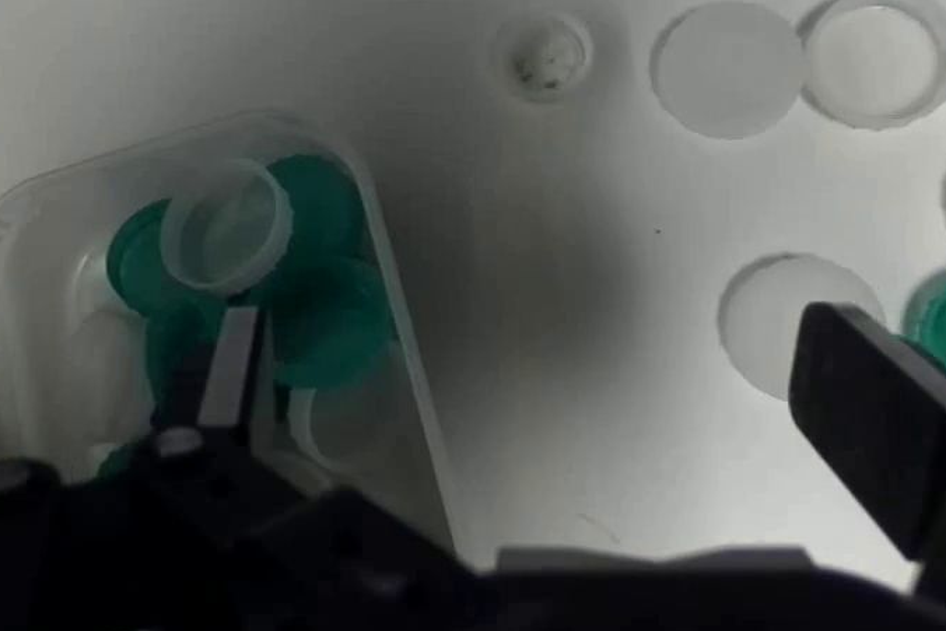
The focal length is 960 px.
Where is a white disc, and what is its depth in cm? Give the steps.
Pixel: (768, 311)
Opposite edges: (730, 360), (845, 267)
Size in pixels = √((845 - 730)² + (360 - 267)²) = 148 px
True size ≈ 4.1 cm
Depth = focal length × true size / size in pixels = 960 × 4.1 / 148 = 26.6 cm
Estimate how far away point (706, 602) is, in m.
0.085
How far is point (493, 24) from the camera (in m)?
0.301
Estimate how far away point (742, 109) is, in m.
0.279
